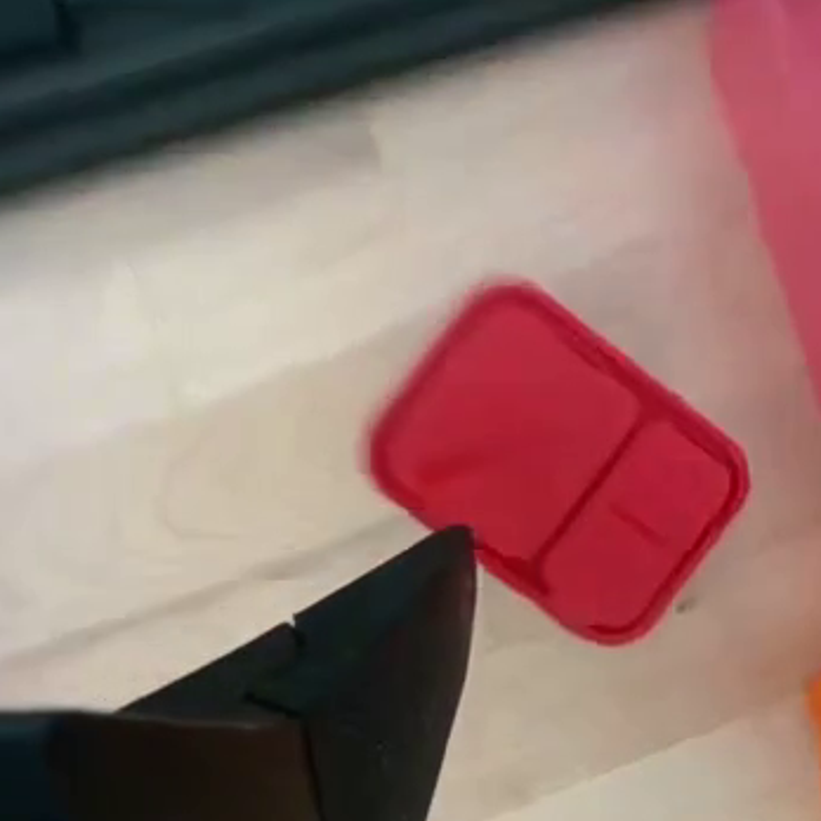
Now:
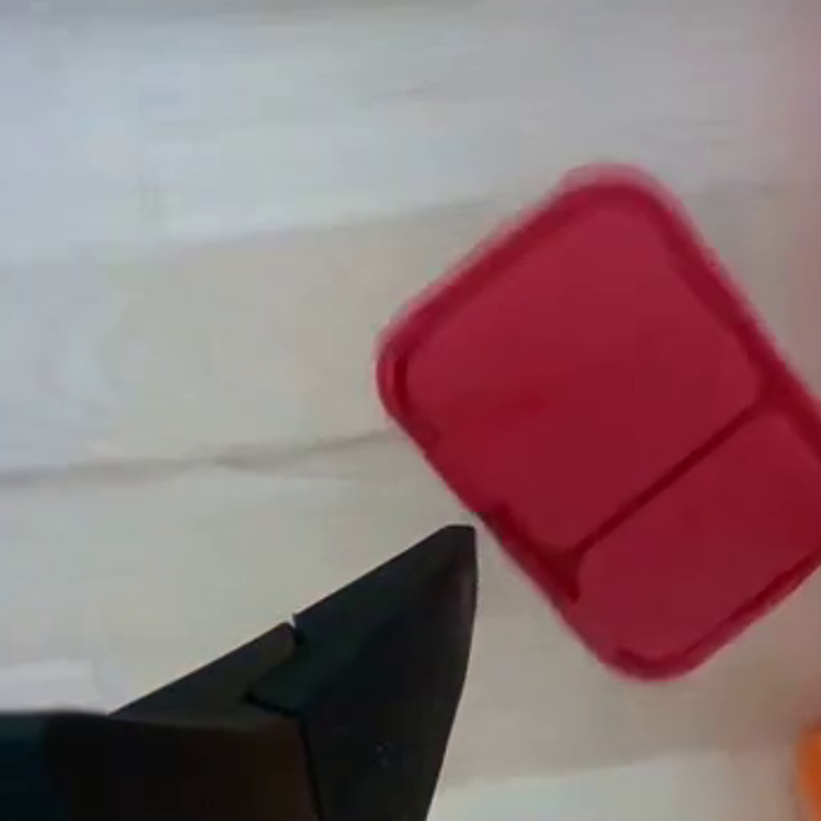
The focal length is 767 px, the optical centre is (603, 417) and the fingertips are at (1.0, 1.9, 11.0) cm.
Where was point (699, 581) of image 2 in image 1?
[637, 552]
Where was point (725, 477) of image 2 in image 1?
[635, 476]
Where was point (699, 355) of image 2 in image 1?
[589, 394]
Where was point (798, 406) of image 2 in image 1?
[674, 414]
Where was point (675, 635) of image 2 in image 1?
[631, 605]
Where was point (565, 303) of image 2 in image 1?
[482, 380]
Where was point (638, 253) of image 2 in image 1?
[529, 336]
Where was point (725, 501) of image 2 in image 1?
[640, 493]
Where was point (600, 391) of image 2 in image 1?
[527, 436]
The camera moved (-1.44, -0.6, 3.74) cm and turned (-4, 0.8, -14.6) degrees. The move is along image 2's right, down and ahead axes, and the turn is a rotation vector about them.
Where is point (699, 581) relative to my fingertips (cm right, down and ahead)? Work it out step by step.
Same point in image 1: (637, 552)
Lens distortion: small
With the camera's turn undone = (637, 552) rotated by (4, -0.8, 14.6) degrees = (598, 501)
Parallax in x = 598 - 699 = -101 px
Pixels from centre = 598 - 603 = -5 px
Depth = (focal length * move right - pixels from centre * move ahead) / parallax = (767 * (-1.44) - (-5) * 3.74) / (-101) = (-1104.48 - (-18.7)) / (-101) = -1085.78 / (-101) = 10.8 cm
Right of the camera = (x - centre x) * depth / focal length = (699 - 603) * 10.8 / 767 = 1.4 cm
Down from the camera = (y - centre y) * depth / focal length = (581 - 417) * 10.8 / 767 = 2.3 cm
Offset = (right, down, depth) - fingertips = (1.4, 2.3, 10.8) - (1.0, 1.9, 11.0) = (0.4, 0.4, -0.2) cm
Between the fingers? yes
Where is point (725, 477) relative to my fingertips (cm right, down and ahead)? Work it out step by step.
Same point in image 1: (635, 476)
Lens distortion: small
With the camera's turn undone = (635, 476) rotated by (4, -0.8, 14.6) degrees = (615, 428)
Parallax in x = 615 - 725 = -110 px
Pixels from centre = 615 - 603 = 12 px
Depth = (focal length * move right - pixels from centre * move ahead) / parallax = (767 * (-1.44) - 12 * 3.74) / (-110) = (-1104.48 - 44.88) / (-110) = -1149.36 / (-110) = 10.4 cm
Right of the camera = (x - centre x) * depth / focal length = (725 - 603) * 10.4 / 767 = 1.7 cm
Down from the camera = (y - centre y) * depth / focal length = (477 - 417) * 10.4 / 767 = 0.8 cm
Offset = (right, down, depth) - fingertips = (1.7, 0.8, 10.4) - (1.0, 1.9, 11.0) = (0.7, -1.1, -0.6) cm
Between the fingers? maybe
